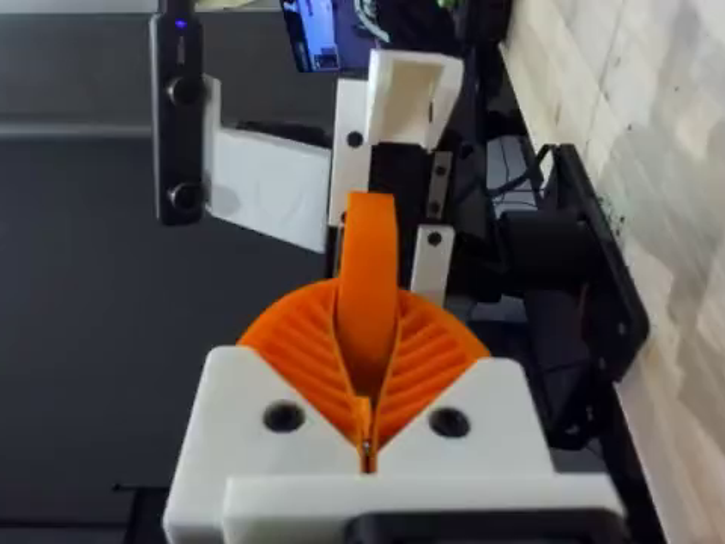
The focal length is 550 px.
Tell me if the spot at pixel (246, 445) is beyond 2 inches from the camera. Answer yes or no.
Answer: yes
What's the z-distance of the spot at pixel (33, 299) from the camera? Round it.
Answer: 98 inches or so.
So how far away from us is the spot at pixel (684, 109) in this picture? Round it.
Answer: Roughly 12 inches from the viewpoint.
